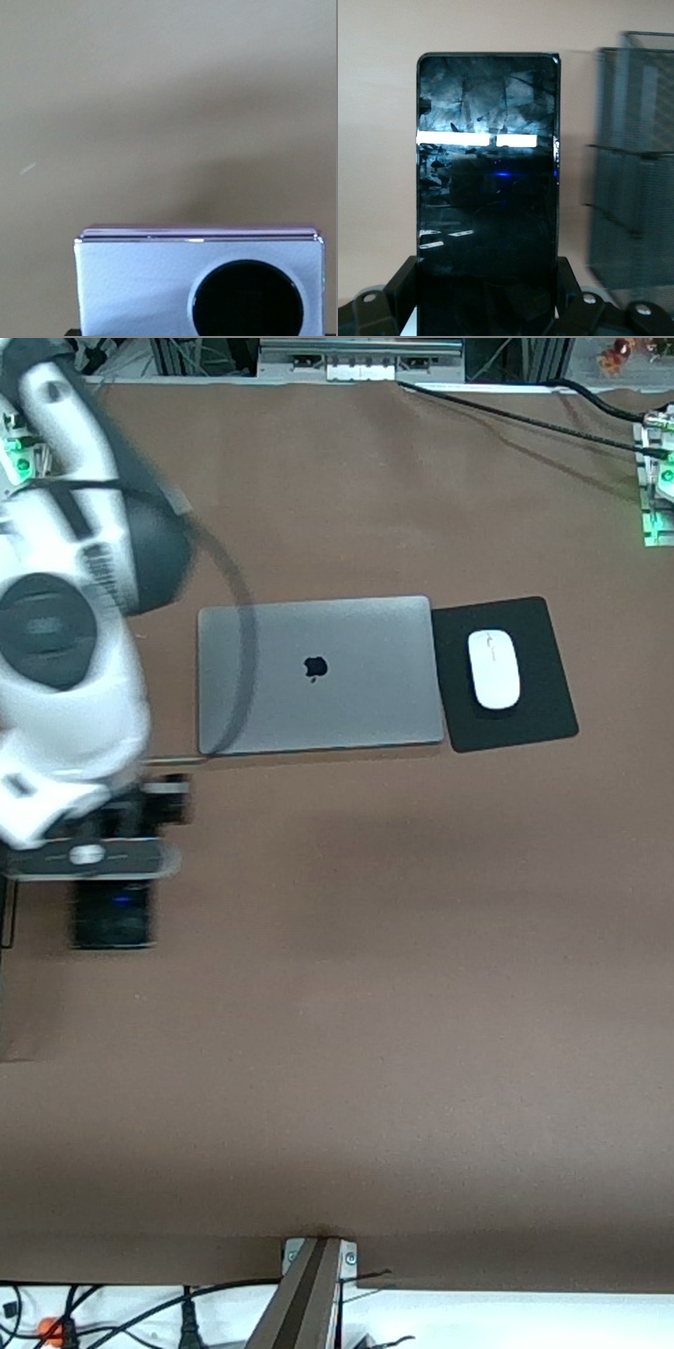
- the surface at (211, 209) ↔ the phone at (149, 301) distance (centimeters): 16.2
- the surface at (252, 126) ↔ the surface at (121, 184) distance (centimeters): 9.4
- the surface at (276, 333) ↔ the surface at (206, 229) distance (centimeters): 3.9
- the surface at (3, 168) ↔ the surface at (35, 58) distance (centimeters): 7.6
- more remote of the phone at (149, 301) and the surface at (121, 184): surface at (121, 184)
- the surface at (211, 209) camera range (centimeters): 30.0
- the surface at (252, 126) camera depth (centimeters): 28.1
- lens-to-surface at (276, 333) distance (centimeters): 13.1
